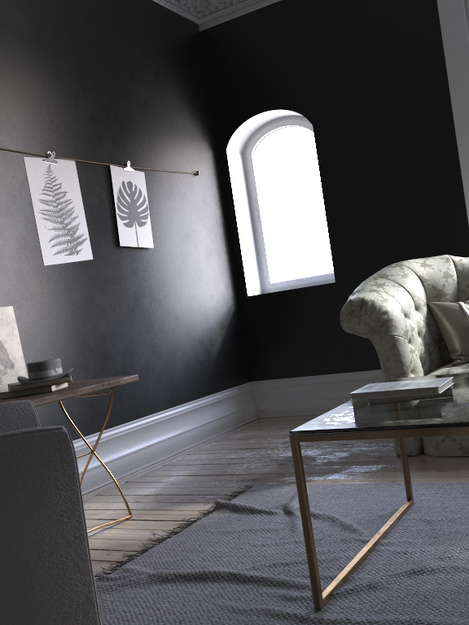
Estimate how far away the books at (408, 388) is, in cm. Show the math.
Edges: (351, 396), (452, 384)
Actual size ≈ 35.5 cm
Size in the image = √((452 - 351)² + (396 - 384)²) = 102 px
Focal length ≈ 720 px
Depth = focal length × actual size / size in the image = 720 × 35.5 / 102 = 250.6 cm
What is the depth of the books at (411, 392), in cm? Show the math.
Edges: (360, 395), (452, 386)
Actual size ≈ 32.5 cm
Size in the image = √((452 - 360)² + (395 - 386)²) = 92 px
Depth = focal length × actual size / size in the image = 720 × 32.5 / 92 = 254.3 cm
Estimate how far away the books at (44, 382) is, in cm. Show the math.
Edges: (8, 385), (71, 376)
Actual size ≈ 30.8 cm
Size in the image = √((71 - 8)² + (385 - 376)²) = 64 px
Depth = focal length × actual size / size in the image = 720 × 30.8 / 64 = 346.5 cm
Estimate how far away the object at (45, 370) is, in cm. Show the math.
Edges: (18, 377), (72, 369)
Actual size ≈ 26.4 cm
Size in the image = √((72 - 18)² + (377 - 369)²) = 55 px
Depth = focal length × actual size / size in the image = 720 × 26.4 / 55 = 345.6 cm
